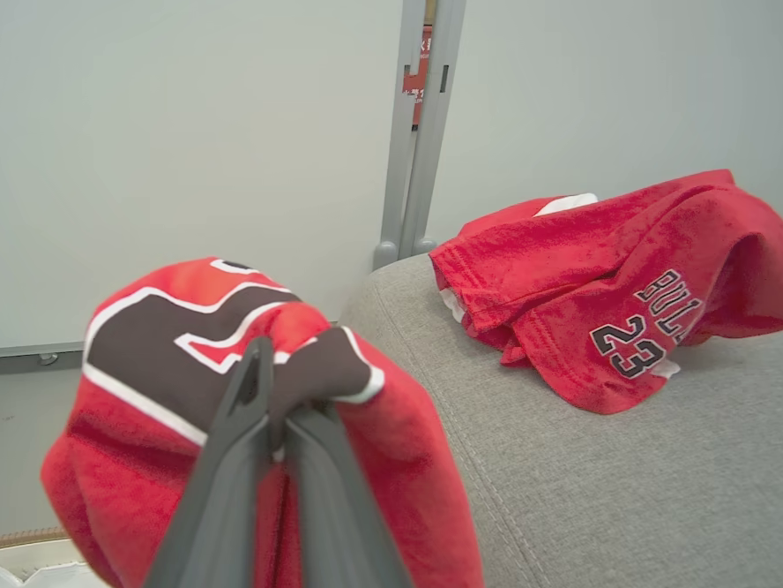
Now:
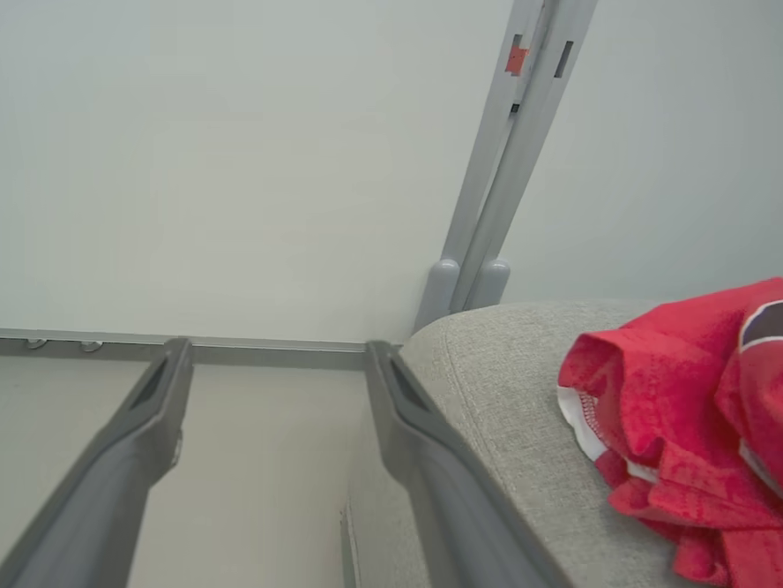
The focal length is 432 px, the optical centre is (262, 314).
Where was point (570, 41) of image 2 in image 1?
[446, 65]
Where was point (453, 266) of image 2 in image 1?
[392, 246]
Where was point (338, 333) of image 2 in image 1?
hidden
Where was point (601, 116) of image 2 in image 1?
[481, 117]
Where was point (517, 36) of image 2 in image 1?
[406, 66]
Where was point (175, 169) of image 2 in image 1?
[162, 192]
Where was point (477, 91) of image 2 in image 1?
[385, 109]
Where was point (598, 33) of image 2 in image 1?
[465, 57]
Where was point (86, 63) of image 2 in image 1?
[86, 116]
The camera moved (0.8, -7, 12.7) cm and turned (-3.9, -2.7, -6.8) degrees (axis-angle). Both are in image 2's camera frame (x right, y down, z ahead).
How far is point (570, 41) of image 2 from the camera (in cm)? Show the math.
In image 1: (446, 65)
Lens distortion: too large to triangulate
Estimated depth ≈ 42.9 cm
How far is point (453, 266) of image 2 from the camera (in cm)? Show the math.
In image 1: (392, 246)
Lens distortion: small
With the camera's turn undone = (392, 246) rotated by (3.9, 2.7, 6.8) degrees = (425, 232)
Shift in y = 232 - 266 = -34 px
Pixels from centre = 232 - 314 = -82 px
Depth = (focal length · move down - pixels from centre · move ahead) / shift = (432 · (-7) - (-82) · 12.7) / (-34) = (-3024 - (-1041.4)) / (-34) = -1982.6 / (-34) = 58.3 cm
